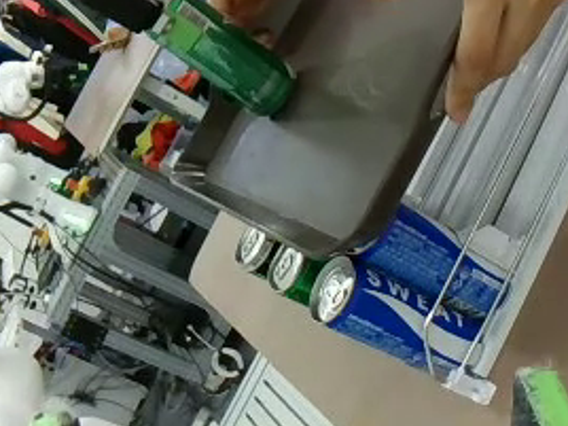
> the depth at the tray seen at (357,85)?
59.4 centimeters
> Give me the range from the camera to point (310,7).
74.3 centimeters
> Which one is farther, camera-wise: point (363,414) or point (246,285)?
Point (246,285)
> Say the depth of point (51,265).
287.0 centimeters
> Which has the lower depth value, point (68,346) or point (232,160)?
Point (232,160)
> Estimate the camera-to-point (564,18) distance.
68.0 centimeters
